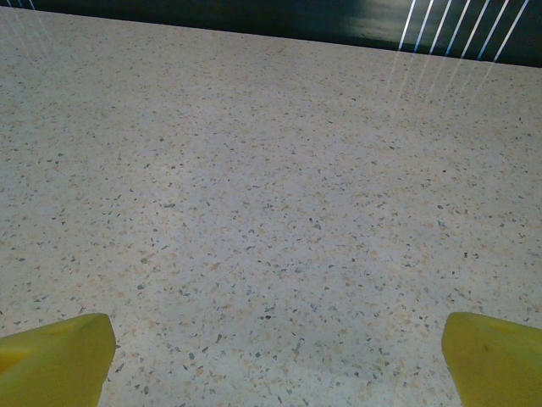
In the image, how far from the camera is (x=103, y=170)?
249mm

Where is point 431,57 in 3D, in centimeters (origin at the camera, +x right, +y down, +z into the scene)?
(18.5, -17.4, 38.1)

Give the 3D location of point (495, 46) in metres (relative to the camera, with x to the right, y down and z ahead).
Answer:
(0.258, -0.185, 0.378)

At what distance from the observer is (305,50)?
38.6 centimetres

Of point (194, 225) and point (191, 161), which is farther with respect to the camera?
point (191, 161)

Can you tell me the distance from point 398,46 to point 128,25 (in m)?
0.340

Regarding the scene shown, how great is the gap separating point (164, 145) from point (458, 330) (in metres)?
0.243

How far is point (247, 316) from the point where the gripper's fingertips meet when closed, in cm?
9.1

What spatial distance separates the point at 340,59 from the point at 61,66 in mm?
303

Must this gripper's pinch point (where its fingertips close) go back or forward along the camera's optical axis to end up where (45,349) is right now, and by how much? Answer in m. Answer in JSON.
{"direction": "back", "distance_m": 0.022}

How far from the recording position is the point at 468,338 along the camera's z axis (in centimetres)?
8.2

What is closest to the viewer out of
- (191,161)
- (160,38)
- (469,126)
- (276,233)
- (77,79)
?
(276,233)

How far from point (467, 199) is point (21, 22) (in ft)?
1.786

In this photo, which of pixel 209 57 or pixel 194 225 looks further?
pixel 209 57

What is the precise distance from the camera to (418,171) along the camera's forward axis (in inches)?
10.14

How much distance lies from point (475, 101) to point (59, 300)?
1.257ft

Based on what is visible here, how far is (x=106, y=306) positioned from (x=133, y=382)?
45 millimetres

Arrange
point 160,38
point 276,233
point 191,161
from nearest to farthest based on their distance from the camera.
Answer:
point 276,233
point 191,161
point 160,38

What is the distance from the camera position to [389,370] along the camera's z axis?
0.535 feet

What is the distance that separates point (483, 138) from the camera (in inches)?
11.30

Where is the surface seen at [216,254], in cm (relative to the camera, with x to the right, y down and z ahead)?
(-3.4, 2.9, 20.4)

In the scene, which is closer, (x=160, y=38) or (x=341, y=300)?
(x=341, y=300)

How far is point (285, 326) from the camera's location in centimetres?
17.6

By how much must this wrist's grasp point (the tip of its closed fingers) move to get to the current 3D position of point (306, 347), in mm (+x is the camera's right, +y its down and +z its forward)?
(16, 37, 77)

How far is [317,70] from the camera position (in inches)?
14.00

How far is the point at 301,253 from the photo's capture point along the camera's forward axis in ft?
0.678

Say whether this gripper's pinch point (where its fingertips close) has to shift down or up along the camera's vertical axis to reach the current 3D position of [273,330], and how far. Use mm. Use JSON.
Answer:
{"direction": "down", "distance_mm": 31}
